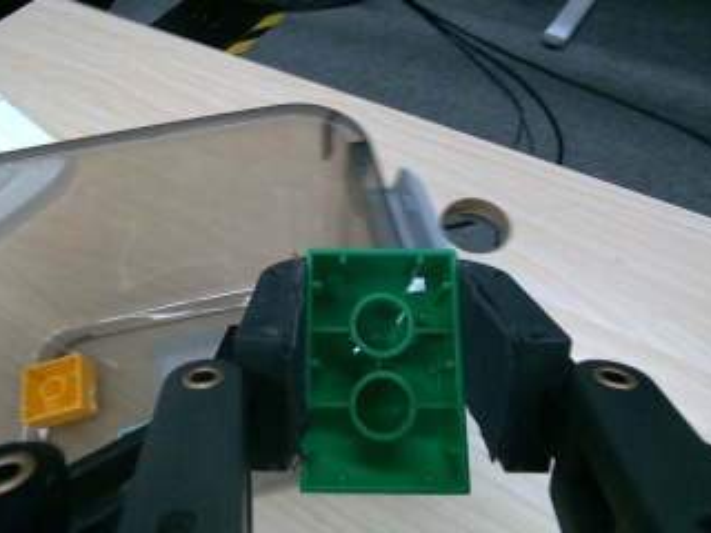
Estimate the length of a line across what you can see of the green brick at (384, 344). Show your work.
Physical span ≈ 4.4 cm
Endpoints: (384, 249), (384, 491)
Span in pixels = 491 - 249 = 242 px
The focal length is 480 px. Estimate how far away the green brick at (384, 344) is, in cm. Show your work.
Distance = focal length × physical span / span in pixels = 480 × 4.4 / 242 = 8.7 cm
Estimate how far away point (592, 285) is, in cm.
31.5
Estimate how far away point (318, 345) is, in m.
0.092
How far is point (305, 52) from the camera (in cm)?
149.9
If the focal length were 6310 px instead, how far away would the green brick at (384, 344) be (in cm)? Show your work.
Distance = focal length × physical span / span in pixels = 6310 × 4.4 / 242 = 114.7 cm
